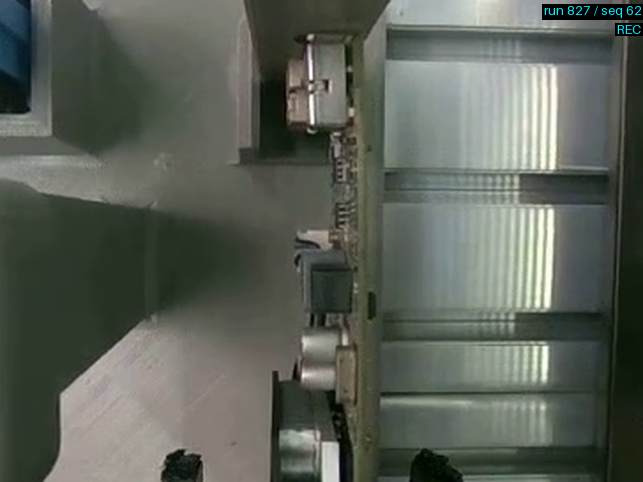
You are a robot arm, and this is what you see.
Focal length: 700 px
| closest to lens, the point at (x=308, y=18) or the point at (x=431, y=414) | point at (x=308, y=18) |
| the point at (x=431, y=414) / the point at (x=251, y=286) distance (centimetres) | 6.5 |
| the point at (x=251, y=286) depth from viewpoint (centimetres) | 19.0 |
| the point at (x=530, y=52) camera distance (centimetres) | 20.2 |
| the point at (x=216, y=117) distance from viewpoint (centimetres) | 18.8 |
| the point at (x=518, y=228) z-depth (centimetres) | 20.3 |
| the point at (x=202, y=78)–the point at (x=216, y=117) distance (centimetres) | 1.1 |
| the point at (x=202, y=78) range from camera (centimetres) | 18.7 |
